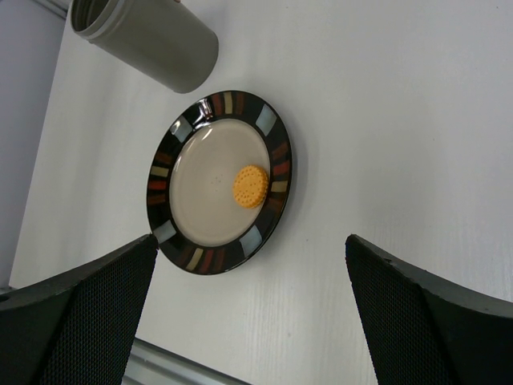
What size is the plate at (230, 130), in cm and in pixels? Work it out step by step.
True size ≈ 21.9 cm
Edge pixels: (189, 271), (249, 93)
Apparent size = √((249 − 189)² + (271 − 93)²) = 188 px
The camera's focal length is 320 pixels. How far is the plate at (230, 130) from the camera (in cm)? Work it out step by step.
Depth = focal length × true size / apparent size = 320 × 21.9 / 188 = 37.3 cm
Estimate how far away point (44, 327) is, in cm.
7.0
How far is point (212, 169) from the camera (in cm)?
39.8
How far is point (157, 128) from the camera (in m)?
0.493
